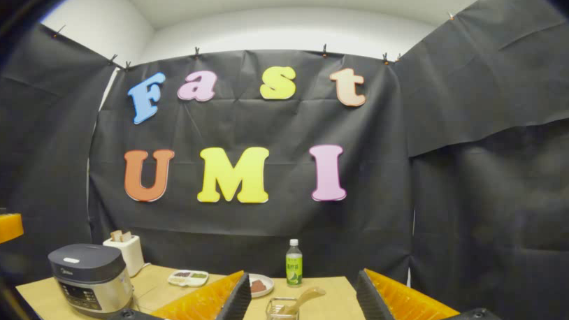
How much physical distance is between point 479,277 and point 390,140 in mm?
862

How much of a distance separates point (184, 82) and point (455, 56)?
144.0cm

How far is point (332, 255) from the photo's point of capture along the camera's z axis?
0.970 meters

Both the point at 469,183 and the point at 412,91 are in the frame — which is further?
the point at 412,91

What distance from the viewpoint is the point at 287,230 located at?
1.004 meters

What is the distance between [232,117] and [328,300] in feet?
3.472

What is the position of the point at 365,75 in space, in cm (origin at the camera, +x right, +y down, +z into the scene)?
(46.9, -59.2, 120.6)

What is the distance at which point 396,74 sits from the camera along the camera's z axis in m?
1.180

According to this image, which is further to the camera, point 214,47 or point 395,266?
point 214,47

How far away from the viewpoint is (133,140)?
108.2cm

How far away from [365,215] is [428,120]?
2.028 feet

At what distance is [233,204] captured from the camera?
1047 millimetres

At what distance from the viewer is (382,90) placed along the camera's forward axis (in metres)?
1.149

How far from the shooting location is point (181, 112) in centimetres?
115.1

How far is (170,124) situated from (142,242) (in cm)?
74.2

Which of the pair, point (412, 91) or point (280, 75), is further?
point (280, 75)

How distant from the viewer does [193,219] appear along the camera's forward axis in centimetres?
101.1

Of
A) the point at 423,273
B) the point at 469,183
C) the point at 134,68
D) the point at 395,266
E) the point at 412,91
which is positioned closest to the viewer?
the point at 469,183

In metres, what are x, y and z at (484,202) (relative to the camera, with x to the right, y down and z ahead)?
(0.706, 0.144, 0.540)

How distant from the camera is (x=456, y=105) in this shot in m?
0.707

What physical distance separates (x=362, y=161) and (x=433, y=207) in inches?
17.42

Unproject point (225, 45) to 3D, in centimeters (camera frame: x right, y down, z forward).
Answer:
(-40.9, -88.7, 129.6)

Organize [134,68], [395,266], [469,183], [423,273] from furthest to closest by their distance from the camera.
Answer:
1. [134,68]
2. [395,266]
3. [423,273]
4. [469,183]
